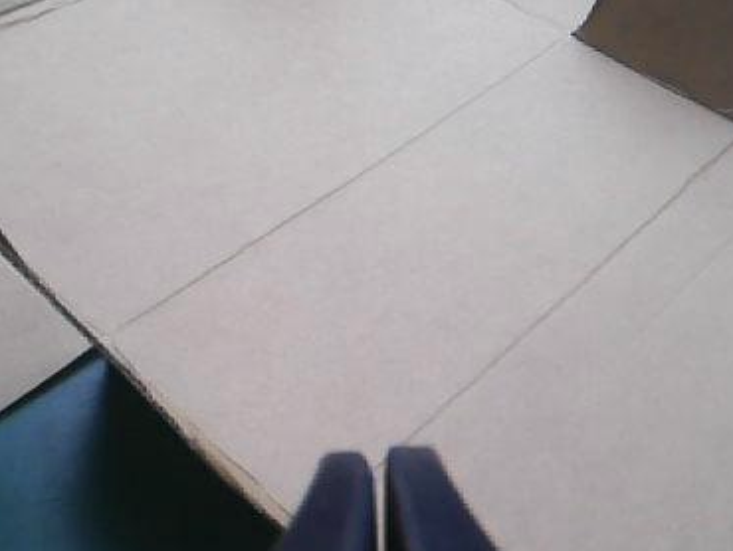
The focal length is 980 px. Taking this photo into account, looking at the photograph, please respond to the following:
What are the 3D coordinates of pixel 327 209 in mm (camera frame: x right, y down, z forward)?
(-15, -27, 390)

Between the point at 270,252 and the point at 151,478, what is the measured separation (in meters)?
0.10

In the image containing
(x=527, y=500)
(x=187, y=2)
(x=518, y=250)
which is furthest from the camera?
(x=187, y=2)

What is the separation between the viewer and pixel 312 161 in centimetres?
40.8

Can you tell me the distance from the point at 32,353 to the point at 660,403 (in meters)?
0.21

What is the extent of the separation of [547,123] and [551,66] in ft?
0.14

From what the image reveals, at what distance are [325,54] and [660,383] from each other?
21.9 cm

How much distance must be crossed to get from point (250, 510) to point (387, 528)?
0.693ft

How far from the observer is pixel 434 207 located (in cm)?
39.6

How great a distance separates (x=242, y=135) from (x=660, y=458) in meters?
0.21

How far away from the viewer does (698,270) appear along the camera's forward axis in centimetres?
38.5

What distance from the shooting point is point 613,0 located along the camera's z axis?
1.568 feet

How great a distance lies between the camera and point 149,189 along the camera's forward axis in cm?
38.9

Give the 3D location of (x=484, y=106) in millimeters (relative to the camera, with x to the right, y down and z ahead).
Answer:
(54, -77, 443)

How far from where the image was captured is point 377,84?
446 millimetres

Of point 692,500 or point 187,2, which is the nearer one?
point 692,500

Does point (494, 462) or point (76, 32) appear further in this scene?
point (76, 32)

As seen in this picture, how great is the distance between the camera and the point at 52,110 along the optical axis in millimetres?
416

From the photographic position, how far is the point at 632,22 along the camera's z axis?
0.47 metres

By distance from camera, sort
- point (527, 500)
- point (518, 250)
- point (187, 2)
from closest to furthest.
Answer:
1. point (527, 500)
2. point (518, 250)
3. point (187, 2)

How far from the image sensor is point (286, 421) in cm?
32.3

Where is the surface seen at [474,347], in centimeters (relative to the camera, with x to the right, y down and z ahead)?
(3.9, 2.6, 35.0)

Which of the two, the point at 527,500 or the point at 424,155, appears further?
the point at 424,155
